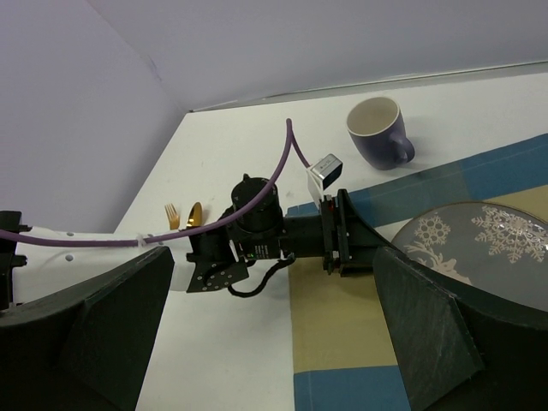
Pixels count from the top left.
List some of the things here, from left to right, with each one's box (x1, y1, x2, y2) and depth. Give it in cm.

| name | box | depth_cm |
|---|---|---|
| striped placemat | [289, 134, 548, 411] | 43.0 |
| blue mug | [347, 97, 415, 170] | 51.6 |
| gray snowflake plate | [392, 202, 548, 312] | 40.5 |

